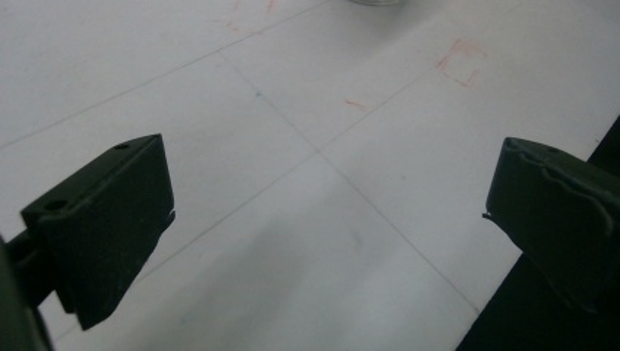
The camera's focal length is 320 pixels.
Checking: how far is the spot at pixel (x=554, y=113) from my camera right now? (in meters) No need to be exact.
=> I'd estimate 0.21 m.
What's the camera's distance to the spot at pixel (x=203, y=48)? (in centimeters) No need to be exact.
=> Depth: 19 cm.
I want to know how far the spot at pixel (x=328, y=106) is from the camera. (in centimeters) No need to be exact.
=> I'd estimate 19 cm.
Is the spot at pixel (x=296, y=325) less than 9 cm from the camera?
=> No
